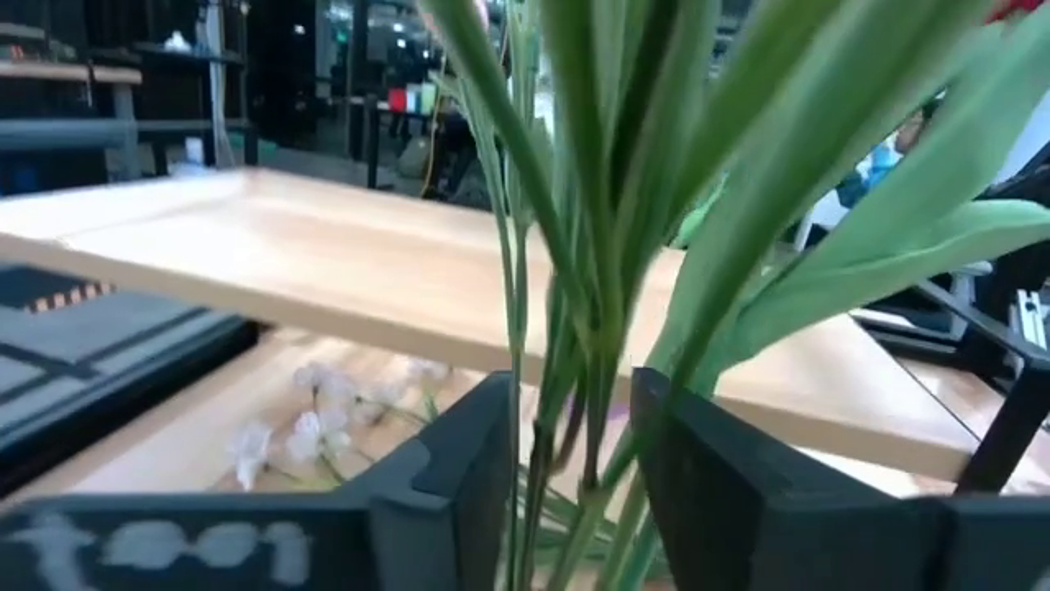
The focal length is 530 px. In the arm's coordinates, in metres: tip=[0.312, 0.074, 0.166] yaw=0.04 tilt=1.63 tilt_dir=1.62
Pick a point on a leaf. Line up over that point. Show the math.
Leaf: at (993, 227)
Where the gripper would land: (577, 393)
Gap right in the image ≈ 0.078 m
Gap up in the image ≈ 0.007 m
Image right, in the arm's axes = (cos(yaw), sin(yaw)) = (cos(0.04), sin(0.04)) = (0.999, 0.040)
Image up, in the arm's axes = (-sin(yaw), cos(yaw)) = (-0.040, 0.999)
Move = gap right * image right + gap up * image up = 0.078 * (0.999, 0.040) + 0.007 * (-0.040, 0.999) = (0.078, 0.010) m
Goal = tip + move = (0.312, 0.074) + (0.078, 0.010) = (0.390, 0.084) m
Length of the move = sqrt(0.078^2 + 0.010^2) = 0.079 m
Already lined up (within 0.02 m)? 0.079 >= 0.02, so no
